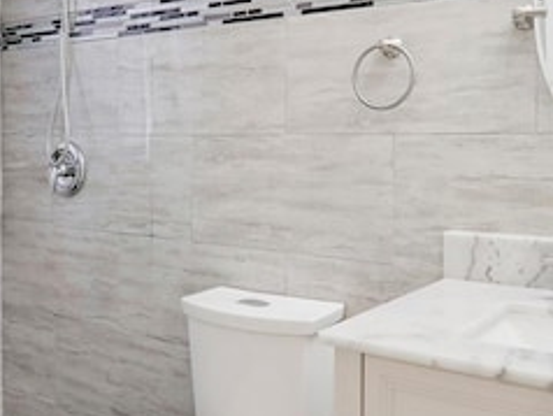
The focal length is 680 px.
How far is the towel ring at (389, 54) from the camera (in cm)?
154.7
